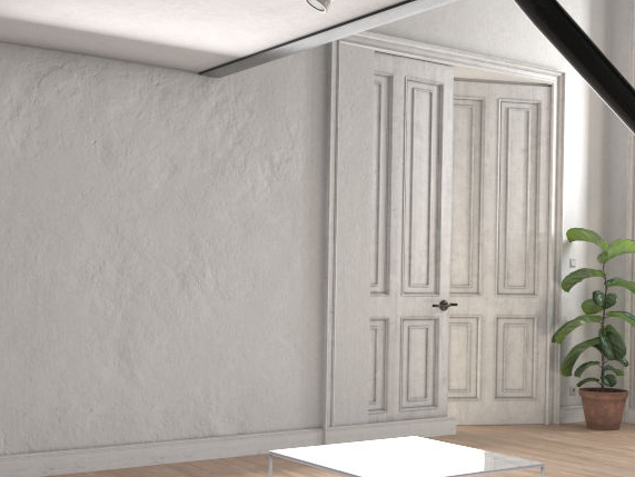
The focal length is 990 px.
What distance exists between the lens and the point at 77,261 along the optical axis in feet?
19.2

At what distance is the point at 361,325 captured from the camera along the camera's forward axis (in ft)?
23.0

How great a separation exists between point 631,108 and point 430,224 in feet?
21.9

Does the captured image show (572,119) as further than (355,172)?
Yes

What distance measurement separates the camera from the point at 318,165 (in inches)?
269

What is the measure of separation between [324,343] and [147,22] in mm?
2641

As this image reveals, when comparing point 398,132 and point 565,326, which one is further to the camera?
point 565,326

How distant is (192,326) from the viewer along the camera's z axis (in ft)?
20.5

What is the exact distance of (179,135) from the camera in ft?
20.5

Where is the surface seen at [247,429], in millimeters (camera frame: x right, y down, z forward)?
(-462, 1262, 6460)

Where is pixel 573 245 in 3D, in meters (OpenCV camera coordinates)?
(2.16, 0.06, 8.31)

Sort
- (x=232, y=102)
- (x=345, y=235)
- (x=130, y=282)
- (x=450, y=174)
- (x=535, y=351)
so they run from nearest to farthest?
(x=130, y=282), (x=232, y=102), (x=345, y=235), (x=450, y=174), (x=535, y=351)

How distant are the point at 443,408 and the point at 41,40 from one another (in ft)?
12.9

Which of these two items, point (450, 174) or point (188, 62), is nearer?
point (188, 62)

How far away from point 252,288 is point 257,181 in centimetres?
71

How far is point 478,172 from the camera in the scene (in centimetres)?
808

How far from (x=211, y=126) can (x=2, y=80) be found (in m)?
1.33

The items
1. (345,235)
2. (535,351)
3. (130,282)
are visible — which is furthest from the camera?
(535,351)

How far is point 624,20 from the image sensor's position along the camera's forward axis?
8.51 m

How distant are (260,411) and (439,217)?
2.10 meters

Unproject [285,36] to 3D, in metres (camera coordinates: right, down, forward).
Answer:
(-0.17, -1.08, 5.35)

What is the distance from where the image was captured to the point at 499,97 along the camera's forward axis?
320 inches

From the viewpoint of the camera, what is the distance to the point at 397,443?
459cm
